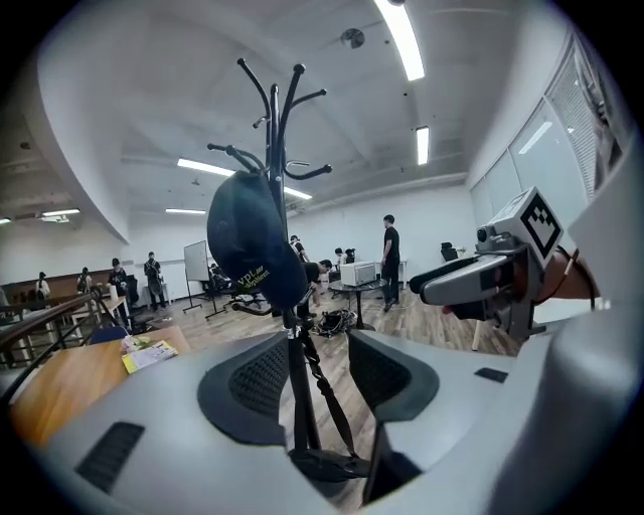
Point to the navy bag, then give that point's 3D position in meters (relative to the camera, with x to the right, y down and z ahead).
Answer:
(248, 241), at (-0.114, -0.026, 0.232)

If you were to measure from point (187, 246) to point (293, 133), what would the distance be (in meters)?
3.682

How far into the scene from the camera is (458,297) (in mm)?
113

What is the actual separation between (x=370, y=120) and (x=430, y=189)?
2.479 m

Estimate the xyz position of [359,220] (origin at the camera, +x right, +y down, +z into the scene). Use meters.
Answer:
(1.289, -1.183, 4.612)

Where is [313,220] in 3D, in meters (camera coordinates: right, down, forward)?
(-0.198, -1.385, 5.492)

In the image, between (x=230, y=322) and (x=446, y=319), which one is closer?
(x=446, y=319)

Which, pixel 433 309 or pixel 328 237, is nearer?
pixel 433 309

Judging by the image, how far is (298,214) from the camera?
19.009 feet

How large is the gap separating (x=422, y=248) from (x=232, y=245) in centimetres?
466.3

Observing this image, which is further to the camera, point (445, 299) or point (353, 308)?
point (353, 308)

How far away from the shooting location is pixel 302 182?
4526 mm

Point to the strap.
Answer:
[335, 410]

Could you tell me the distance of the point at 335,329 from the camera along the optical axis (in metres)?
2.115

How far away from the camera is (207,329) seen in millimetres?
2333

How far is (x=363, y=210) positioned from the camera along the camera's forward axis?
4513mm

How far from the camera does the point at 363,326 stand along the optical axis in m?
2.085

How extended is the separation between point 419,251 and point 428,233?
565mm

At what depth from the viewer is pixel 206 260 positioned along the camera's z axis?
9.567 ft
